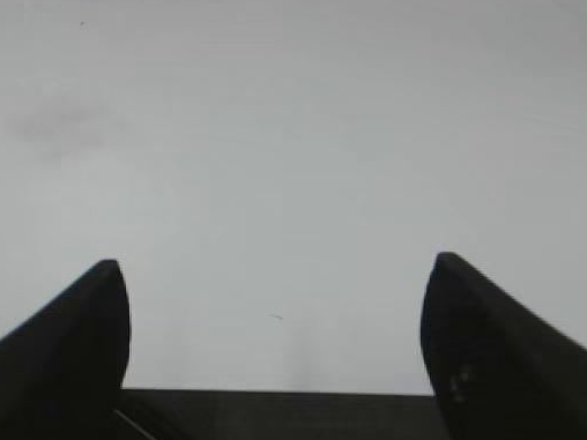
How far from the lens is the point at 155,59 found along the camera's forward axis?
32.1cm

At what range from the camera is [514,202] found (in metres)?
0.312

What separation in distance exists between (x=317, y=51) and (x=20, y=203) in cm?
18.5

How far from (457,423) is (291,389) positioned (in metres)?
0.188

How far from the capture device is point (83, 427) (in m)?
0.097

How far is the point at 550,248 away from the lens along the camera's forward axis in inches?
12.08

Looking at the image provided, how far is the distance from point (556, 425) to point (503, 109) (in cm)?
28.2

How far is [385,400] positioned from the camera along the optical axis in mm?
285

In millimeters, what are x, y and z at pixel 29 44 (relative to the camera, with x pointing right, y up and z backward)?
(-152, 101, -321)

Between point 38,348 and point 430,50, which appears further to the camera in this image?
point 430,50

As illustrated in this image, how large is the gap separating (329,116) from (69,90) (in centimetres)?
14.8

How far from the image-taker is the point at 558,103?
328mm

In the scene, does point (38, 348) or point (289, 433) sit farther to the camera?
point (289, 433)

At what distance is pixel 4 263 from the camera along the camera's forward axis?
29.7cm

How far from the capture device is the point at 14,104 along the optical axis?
312 mm

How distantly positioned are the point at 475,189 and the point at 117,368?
245 mm

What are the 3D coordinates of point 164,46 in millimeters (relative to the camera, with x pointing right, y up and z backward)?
(-75, 101, -323)

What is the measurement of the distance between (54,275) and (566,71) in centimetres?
30.8

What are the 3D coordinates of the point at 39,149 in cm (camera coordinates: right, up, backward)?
(-13.9, 3.9, -30.8)

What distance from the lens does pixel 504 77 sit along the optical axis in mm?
329
